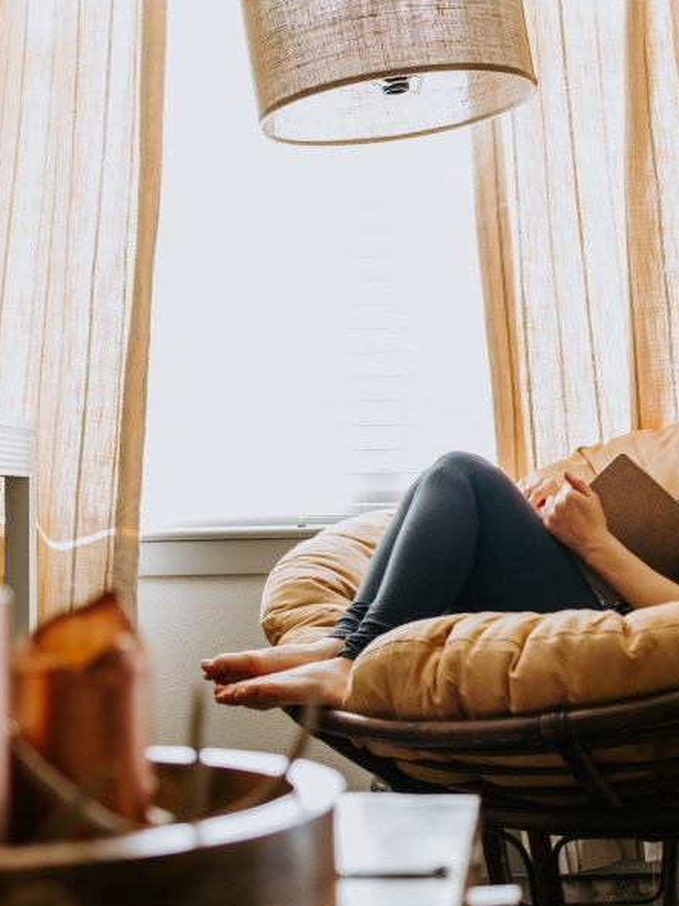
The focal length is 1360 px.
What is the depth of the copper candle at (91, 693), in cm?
72.0
